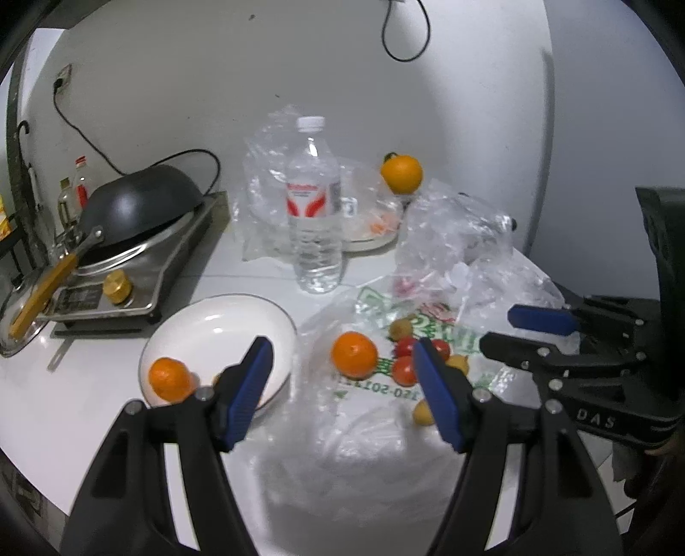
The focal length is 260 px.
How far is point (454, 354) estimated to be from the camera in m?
0.260

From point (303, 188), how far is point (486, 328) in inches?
10.81

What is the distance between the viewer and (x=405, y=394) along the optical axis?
8.81 inches

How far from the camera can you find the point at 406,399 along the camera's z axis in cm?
22.0

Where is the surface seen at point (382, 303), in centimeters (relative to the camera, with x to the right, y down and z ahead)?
(4.9, 3.2, 30.6)

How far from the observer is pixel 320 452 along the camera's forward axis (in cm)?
17.6

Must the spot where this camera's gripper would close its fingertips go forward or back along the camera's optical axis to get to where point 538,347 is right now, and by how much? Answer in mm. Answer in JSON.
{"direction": "back", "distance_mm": 20}

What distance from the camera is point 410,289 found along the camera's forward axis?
29.4 cm

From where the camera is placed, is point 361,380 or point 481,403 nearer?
point 481,403

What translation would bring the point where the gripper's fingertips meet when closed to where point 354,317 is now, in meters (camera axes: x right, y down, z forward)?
(0.015, 0.010, 0.149)

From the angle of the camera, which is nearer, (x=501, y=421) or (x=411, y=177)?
(x=501, y=421)

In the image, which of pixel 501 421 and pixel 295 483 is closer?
pixel 501 421

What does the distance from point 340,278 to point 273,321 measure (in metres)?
0.141

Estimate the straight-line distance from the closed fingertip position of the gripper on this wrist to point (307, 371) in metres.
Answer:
0.091

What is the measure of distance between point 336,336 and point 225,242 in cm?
37.7

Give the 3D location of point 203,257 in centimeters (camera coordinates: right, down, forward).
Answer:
(-26.6, -3.6, 45.9)

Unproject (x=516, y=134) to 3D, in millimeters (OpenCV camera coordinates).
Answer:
(548, -440, 590)

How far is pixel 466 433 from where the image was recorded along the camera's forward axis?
0.057 metres

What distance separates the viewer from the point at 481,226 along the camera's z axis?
0.894 ft

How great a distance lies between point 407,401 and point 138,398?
28.6 centimetres

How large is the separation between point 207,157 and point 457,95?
0.670 metres

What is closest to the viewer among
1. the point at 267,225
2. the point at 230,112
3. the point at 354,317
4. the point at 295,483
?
the point at 295,483

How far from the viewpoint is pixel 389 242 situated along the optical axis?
1.579ft

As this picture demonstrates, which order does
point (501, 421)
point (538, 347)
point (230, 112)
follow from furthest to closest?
point (230, 112) → point (538, 347) → point (501, 421)

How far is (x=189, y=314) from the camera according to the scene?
11.12 inches

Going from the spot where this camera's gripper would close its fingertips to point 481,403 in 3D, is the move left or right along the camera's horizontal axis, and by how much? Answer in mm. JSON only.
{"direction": "right", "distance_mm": 44}

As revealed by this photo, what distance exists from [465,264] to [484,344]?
17.7cm
